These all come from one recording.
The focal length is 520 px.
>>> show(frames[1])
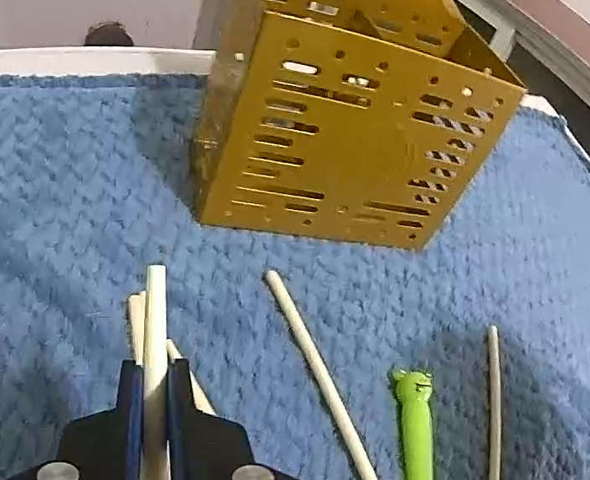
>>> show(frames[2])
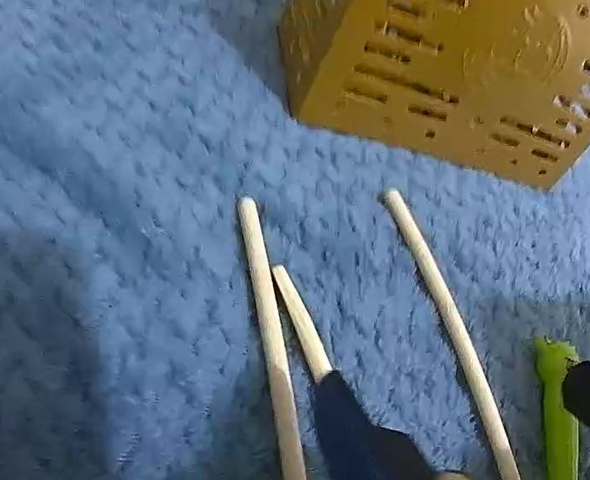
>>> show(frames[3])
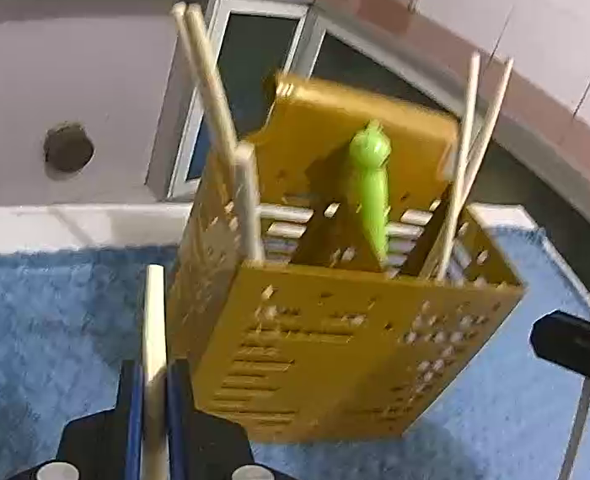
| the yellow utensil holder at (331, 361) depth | 22 cm. |
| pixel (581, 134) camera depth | 117 cm. |
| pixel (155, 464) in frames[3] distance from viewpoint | 11 cm. |
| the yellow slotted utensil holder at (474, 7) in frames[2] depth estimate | 17 cm. |
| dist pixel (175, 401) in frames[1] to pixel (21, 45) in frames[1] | 111 cm. |
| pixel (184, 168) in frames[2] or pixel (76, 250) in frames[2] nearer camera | Pixel (76, 250) in frames[2]. |
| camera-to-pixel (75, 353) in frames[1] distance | 21 cm. |
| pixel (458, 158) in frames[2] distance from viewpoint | 23 cm. |
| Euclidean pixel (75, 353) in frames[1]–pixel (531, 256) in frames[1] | 34 cm. |
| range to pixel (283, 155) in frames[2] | 19 cm. |
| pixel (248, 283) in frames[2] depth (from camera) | 16 cm. |
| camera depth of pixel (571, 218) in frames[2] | 25 cm. |
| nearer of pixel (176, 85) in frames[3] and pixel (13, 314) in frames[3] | Pixel (13, 314) in frames[3]. |
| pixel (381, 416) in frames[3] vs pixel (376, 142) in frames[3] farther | Pixel (381, 416) in frames[3]. |
